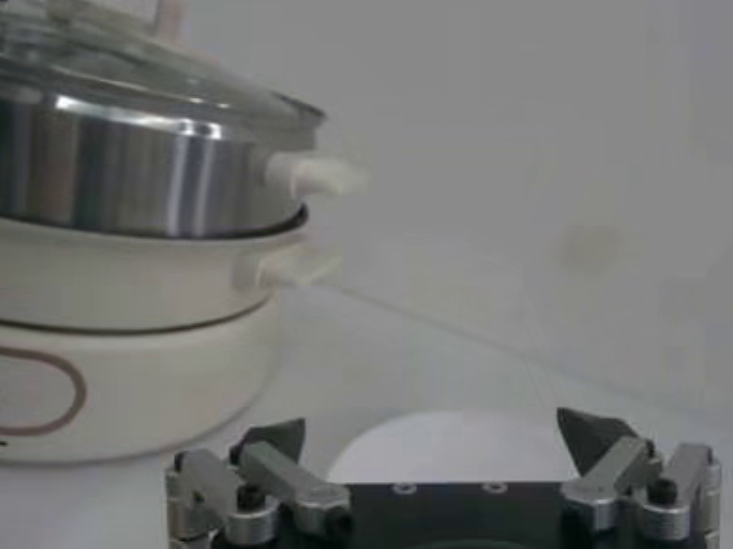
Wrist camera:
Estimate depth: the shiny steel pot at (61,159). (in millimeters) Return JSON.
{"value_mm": 302}
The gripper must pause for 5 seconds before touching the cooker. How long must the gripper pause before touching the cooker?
5 seconds
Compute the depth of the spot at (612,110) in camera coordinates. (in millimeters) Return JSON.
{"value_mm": 623}
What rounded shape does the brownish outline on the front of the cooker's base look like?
Oval
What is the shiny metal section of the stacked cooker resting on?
It is resting on a cream-colored pot section.
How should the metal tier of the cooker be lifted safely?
Grip it by its side handles and keep it level, since the metal may be hot.
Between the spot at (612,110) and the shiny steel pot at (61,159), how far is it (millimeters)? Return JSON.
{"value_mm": 522}
